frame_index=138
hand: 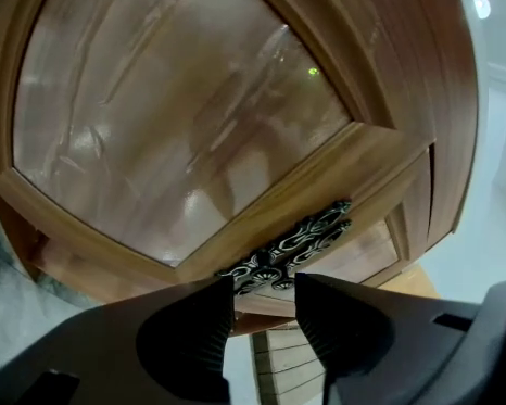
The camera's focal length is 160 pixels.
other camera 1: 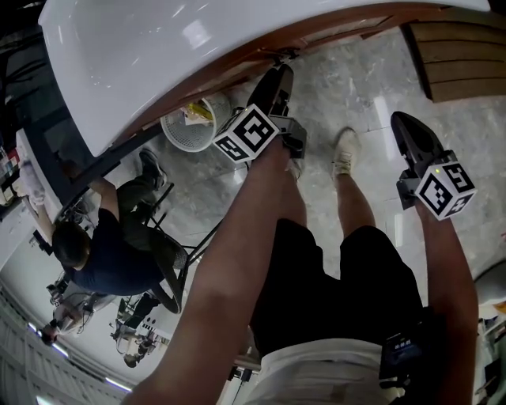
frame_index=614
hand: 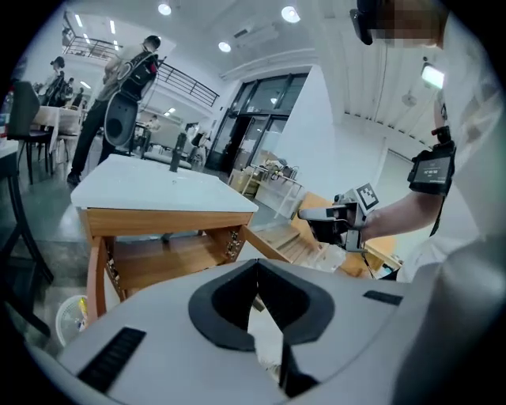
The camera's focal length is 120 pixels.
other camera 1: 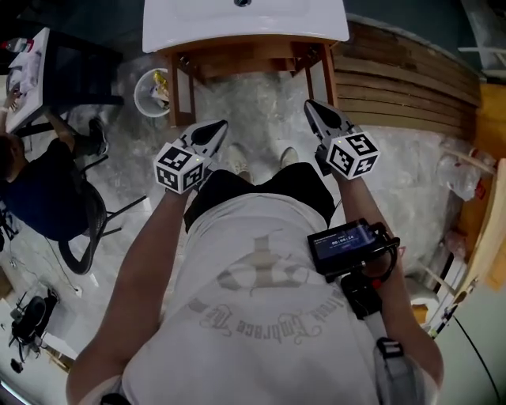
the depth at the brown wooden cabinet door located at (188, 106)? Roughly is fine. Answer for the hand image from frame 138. 6cm
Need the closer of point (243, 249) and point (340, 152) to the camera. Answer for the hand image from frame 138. point (340, 152)
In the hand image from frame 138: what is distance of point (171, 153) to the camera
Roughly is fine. 8cm
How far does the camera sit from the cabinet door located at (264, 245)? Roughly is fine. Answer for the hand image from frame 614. 49cm
